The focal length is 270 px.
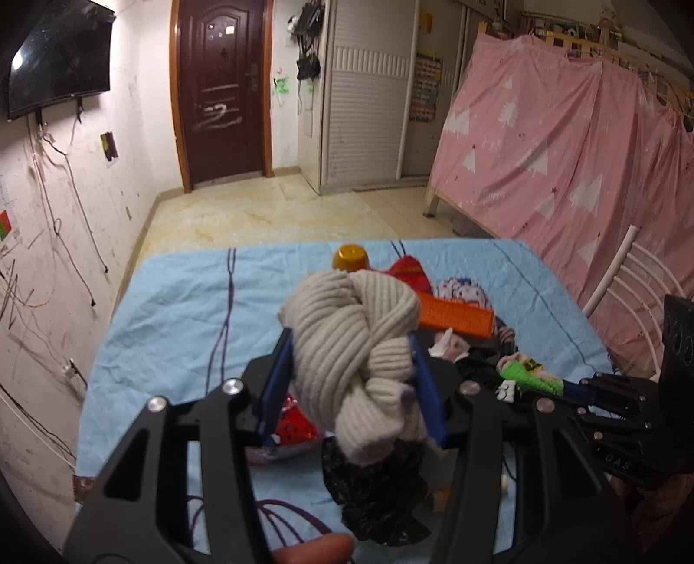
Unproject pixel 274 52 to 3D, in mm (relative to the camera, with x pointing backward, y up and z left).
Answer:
(-1642, 1913, 656)

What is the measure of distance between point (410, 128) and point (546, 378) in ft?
7.935

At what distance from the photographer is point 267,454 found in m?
0.130

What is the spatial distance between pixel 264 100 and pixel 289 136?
45.7cm

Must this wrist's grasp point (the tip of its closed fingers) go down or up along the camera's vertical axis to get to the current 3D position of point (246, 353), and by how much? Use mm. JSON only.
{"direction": "down", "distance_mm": 31}

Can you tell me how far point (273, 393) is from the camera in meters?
0.080

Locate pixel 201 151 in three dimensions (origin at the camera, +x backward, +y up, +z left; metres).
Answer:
(-1.992, 1.134, 1.374)

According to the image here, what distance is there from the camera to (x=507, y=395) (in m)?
0.139

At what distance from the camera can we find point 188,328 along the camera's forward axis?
214 mm

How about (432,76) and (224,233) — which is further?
(432,76)

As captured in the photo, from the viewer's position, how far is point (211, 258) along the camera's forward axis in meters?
0.291

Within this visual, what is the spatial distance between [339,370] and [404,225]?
6.102 ft

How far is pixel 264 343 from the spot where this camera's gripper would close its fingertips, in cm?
11.5

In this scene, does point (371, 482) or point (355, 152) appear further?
point (355, 152)

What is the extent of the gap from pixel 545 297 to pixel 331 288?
1.030ft

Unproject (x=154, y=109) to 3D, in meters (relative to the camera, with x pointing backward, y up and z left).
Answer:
(-1.477, 1.411, 1.678)

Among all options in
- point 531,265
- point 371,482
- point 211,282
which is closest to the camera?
point 371,482

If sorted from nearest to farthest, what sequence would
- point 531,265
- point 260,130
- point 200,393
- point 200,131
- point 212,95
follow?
1. point 200,393
2. point 531,265
3. point 212,95
4. point 200,131
5. point 260,130

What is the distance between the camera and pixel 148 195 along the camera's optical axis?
1.737 meters

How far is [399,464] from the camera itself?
115mm

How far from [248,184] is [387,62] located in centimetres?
163.8

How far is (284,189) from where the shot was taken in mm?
2220

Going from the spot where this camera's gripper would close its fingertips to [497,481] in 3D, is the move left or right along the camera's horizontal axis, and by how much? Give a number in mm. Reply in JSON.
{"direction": "right", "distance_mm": 33}

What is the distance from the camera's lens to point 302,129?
6.860 feet

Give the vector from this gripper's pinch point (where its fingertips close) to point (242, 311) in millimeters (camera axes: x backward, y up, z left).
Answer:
(-108, -1, 103)

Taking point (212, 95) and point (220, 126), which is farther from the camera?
point (220, 126)

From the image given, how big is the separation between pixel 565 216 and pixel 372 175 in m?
1.621
